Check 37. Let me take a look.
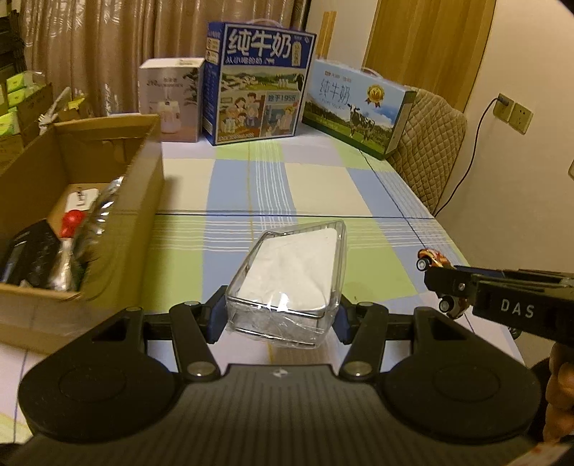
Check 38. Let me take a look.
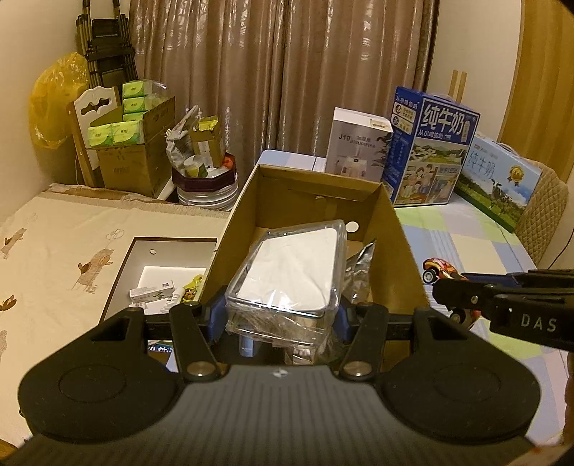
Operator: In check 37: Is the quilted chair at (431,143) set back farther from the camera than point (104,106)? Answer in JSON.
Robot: {"estimate": false}
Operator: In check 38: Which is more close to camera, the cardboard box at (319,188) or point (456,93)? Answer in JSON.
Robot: {"estimate": "cardboard box at (319,188)"}
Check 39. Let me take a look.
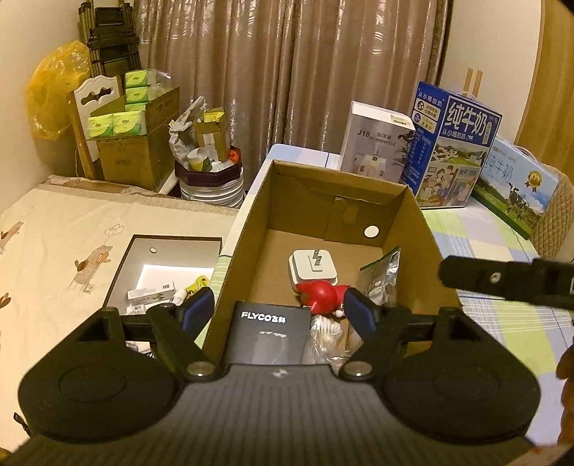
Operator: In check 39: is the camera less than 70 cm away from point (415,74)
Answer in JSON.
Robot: {"estimate": false}
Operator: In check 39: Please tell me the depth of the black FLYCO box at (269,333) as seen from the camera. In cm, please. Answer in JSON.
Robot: {"estimate_cm": 24.3}
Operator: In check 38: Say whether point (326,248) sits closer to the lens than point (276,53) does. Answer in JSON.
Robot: {"estimate": true}
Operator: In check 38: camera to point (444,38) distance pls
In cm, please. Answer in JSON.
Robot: {"estimate_cm": 93.3}
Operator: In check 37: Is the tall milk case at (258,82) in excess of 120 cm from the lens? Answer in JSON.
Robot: {"estimate": false}
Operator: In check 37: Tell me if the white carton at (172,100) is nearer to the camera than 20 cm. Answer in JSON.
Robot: {"estimate": false}
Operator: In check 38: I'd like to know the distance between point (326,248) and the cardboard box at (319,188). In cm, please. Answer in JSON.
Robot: {"estimate_cm": 30.7}
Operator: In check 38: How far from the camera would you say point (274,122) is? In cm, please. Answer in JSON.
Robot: {"estimate_cm": 153.6}
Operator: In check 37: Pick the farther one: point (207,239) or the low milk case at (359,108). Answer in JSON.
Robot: {"estimate": "low milk case at (359,108)"}
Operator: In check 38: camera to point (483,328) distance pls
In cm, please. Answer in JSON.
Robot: {"estimate_cm": 33.9}
